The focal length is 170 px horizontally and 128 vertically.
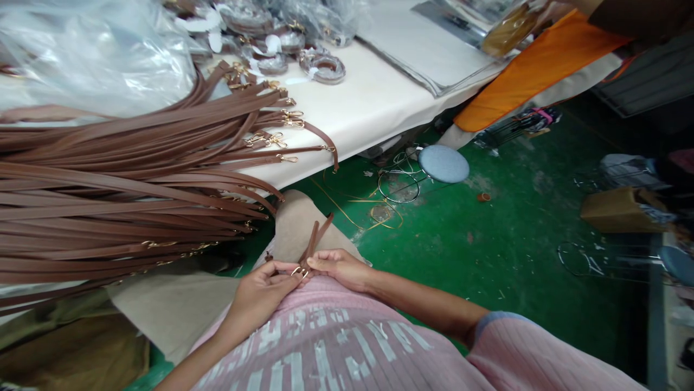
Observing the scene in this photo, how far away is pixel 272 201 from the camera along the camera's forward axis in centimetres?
57.8

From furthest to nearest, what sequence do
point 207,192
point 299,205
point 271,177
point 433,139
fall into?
1. point 433,139
2. point 299,205
3. point 271,177
4. point 207,192

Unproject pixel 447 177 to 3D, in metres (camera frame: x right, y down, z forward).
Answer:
(0.487, -0.105, 0.831)

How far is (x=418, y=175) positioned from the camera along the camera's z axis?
1364 millimetres

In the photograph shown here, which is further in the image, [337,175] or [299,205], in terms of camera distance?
[337,175]

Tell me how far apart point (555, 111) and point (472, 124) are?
120.6 cm

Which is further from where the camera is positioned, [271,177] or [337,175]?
[337,175]

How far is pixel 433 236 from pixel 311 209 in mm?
1076

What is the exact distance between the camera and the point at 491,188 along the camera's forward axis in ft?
5.258

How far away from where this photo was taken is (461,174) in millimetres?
859

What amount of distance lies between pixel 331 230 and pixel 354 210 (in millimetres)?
642

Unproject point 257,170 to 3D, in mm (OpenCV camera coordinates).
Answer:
(-166, -57, 310)

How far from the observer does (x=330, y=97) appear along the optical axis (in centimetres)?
41.9

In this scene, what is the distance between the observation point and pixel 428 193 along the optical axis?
1.343m

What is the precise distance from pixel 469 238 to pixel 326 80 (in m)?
1.581

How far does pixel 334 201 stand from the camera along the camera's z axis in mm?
1088

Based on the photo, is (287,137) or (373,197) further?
(373,197)

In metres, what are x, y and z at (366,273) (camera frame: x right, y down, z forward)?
(0.032, 0.176, 0.284)

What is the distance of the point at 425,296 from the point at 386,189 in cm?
99.7

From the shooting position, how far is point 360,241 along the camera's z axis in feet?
3.465

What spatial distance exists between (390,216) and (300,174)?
0.889 m

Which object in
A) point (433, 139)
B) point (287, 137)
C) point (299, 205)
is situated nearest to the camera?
point (287, 137)

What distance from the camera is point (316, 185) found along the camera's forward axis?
111.3cm
